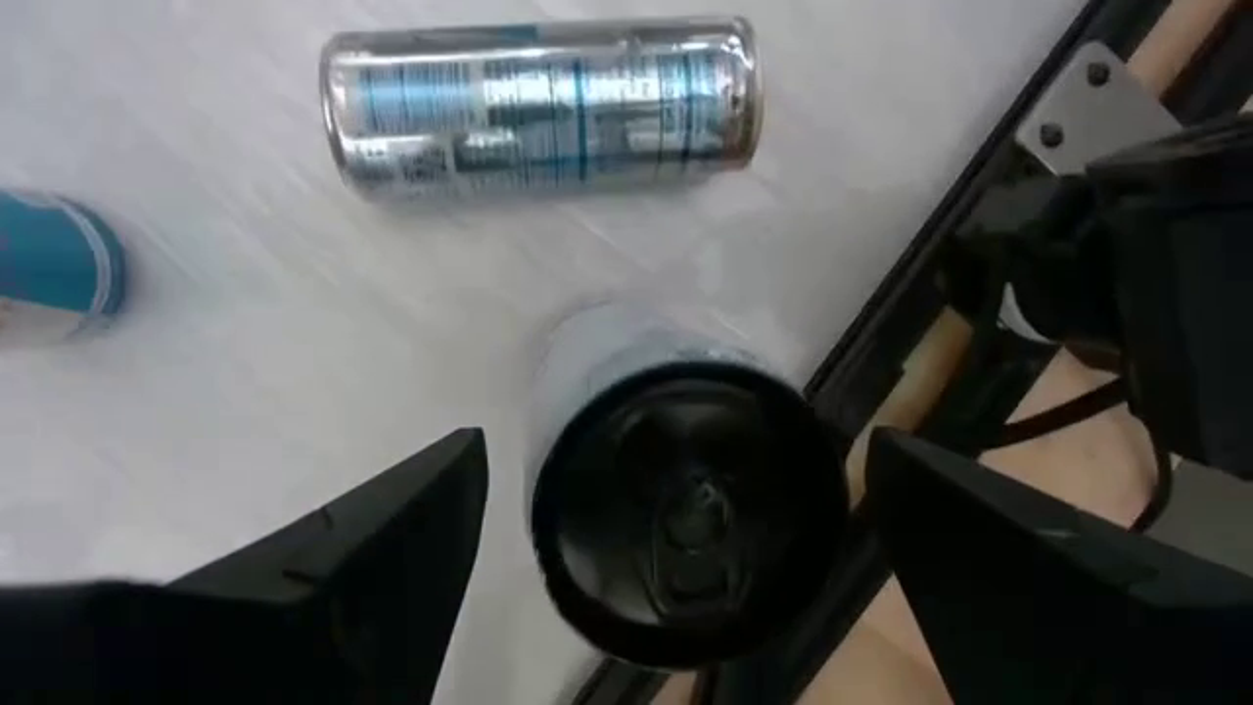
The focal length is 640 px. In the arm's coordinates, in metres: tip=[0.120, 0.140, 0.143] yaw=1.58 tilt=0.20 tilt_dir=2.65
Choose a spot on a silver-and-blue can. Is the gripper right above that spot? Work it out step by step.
Silver-and-blue can: at (63, 261)
Going straight down, the gripper lands at: (685, 461)
Gap right in the picture ≈ -0.177 m
Gap up in the picture ≈ 0.031 m
Picture right, in the arm's axes = (cos(yaw), sin(yaw)) = (cos(1.58), sin(1.58)) = (-0.009, 1.000)
Picture up, in the arm's axes = (-sin(yaw), cos(yaw)) = (-1.000, -0.009)
Move = gap right × picture right + gap up × picture up = -0.177 × (-0.009, 1.000) + 0.031 × (-1.000, -0.009) = (-0.029, -0.177) m
Goal = tip + move = (0.120, 0.140) + (-0.029, -0.177) = (0.091, -0.037) m
Distance to move = √((-0.029)² + (-0.177)²) = 0.179 m
Lined up (within 0.02 m)? 0.179 ≥ 0.02, so no
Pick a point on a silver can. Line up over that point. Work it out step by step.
Silver can: at (572, 104)
Going straight down, the gripper lands at: (685, 461)
Gap right in the picture ≈ -0.016 m
Gap up in the picture ≈ 0.079 m
Picture right, in the arm's axes = (cos(yaw), sin(yaw)) = (cos(1.58), sin(1.58)) = (-0.009, 1.000)
Picture up, in the arm's axes = (-sin(yaw), cos(yaw)) = (-1.000, -0.009)
Move = gap right × picture right + gap up × picture up = -0.016 × (-0.009, 1.000) + 0.079 × (-1.000, -0.009) = (-0.079, -0.017) m
Goal = tip + move = (0.120, 0.140) + (-0.079, -0.017) = (0.041, 0.123) m
Distance to move = √((-0.079)² + (-0.017)²) = 0.081 m
Lined up before the move (within 0.02 m)? 0.081 ≥ 0.02, so no
